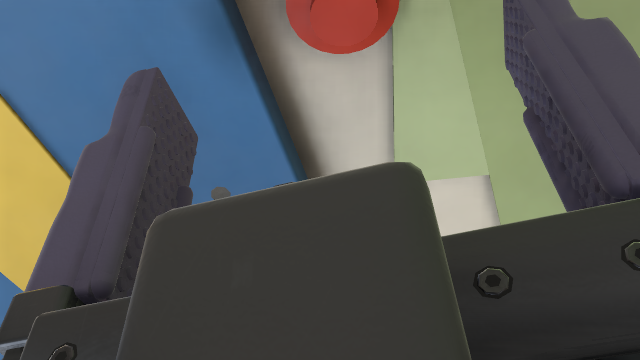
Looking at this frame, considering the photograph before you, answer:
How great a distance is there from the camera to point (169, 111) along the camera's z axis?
0.152 metres

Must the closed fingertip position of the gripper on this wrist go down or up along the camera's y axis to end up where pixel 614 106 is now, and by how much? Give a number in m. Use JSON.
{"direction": "down", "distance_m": 0.020}

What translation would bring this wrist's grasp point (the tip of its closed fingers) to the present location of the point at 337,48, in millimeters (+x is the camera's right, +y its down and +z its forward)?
(2, -13, 35)

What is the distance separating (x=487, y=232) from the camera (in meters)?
0.073

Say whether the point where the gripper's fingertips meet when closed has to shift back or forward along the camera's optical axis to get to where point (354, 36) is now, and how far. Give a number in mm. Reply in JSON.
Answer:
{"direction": "forward", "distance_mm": 25}

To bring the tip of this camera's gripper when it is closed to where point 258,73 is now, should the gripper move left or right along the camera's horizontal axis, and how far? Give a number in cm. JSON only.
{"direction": "left", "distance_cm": 2.7}

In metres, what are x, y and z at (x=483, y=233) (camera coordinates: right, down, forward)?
(0.022, 0.007, 0.073)

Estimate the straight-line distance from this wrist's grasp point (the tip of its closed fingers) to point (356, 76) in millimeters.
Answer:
64

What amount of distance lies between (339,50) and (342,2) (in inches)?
0.89

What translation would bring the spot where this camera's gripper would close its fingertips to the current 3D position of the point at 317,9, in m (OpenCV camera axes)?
(-0.005, -0.021, 0.018)

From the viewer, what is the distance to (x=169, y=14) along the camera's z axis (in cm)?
17.6

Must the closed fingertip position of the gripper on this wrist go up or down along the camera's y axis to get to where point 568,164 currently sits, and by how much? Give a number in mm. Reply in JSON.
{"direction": "down", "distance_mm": 30}

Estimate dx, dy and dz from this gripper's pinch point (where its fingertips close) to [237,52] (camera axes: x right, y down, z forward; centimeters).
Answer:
(-3.2, -1.1, 3.2)

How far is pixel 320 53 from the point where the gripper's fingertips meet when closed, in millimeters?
57

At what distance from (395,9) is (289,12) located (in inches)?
1.40

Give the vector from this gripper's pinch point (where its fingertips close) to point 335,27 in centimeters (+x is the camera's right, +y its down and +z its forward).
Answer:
(0.1, -1.7, 2.2)

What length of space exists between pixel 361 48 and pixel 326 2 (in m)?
0.026

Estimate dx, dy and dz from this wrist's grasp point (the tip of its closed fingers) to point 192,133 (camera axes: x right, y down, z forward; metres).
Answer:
(-0.043, 0.019, 0.011)

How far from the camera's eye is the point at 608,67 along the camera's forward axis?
0.103 m

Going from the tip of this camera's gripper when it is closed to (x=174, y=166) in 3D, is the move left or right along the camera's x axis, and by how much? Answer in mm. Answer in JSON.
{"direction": "left", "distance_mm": 44}
